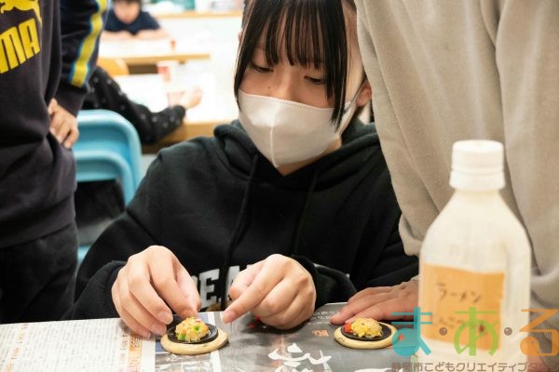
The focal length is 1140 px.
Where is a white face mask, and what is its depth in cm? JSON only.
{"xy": [289, 127], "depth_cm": 137.5}
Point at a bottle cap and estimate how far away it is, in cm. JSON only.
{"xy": [477, 166], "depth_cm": 82.3}
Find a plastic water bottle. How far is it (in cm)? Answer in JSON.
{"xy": [474, 267], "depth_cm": 84.2}
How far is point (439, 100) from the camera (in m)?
1.010
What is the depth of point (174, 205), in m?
1.468
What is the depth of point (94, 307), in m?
1.228
